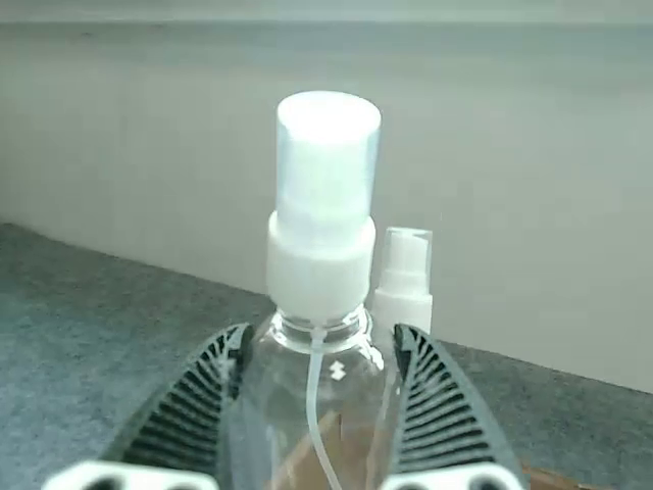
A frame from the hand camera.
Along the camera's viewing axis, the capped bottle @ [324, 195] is 83mm out.
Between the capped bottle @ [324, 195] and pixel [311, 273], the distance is 16mm.
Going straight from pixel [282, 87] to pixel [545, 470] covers 322mm.
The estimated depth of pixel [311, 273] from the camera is 90mm.
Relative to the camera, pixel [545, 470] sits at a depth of 252mm.
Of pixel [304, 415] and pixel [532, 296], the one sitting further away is pixel [532, 296].
